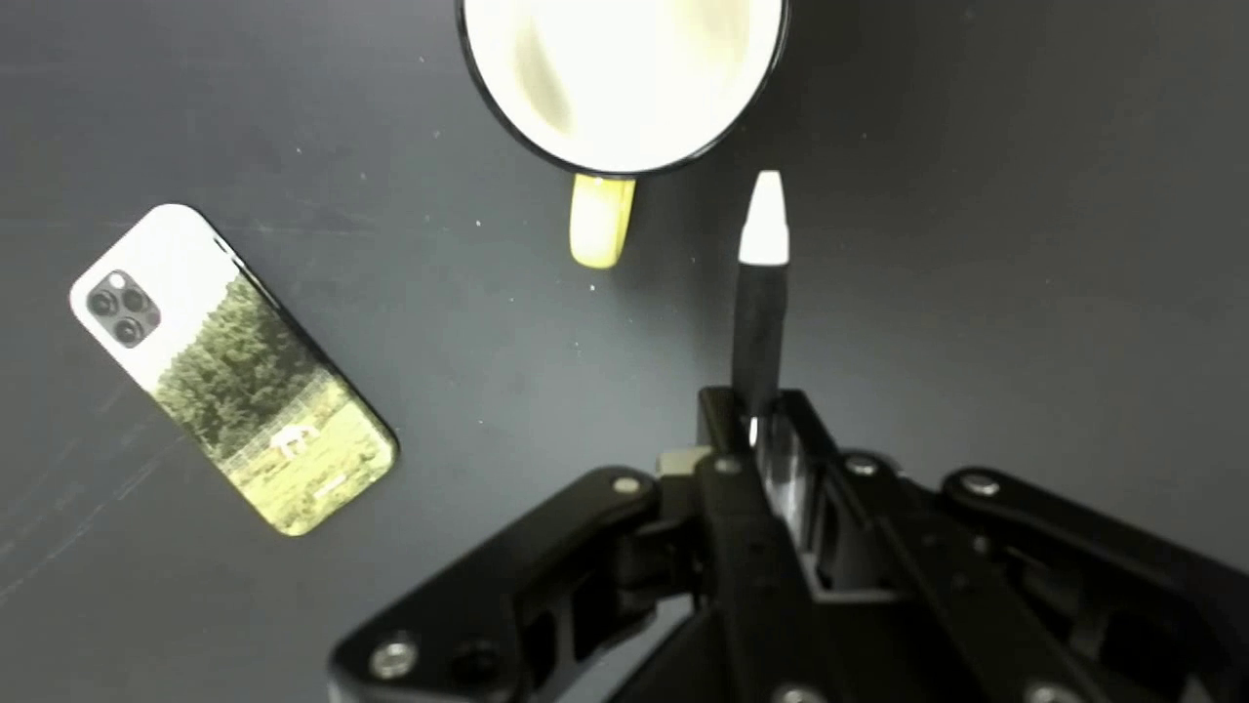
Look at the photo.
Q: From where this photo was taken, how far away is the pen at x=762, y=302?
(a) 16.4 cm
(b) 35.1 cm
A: (a) 16.4 cm
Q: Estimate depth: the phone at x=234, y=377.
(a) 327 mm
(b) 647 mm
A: (a) 327 mm
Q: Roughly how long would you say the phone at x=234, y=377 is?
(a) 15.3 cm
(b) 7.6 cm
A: (a) 15.3 cm
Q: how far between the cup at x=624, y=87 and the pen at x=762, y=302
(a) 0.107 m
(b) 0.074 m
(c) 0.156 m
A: (c) 0.156 m
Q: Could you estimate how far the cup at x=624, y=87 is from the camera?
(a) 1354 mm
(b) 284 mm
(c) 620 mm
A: (b) 284 mm
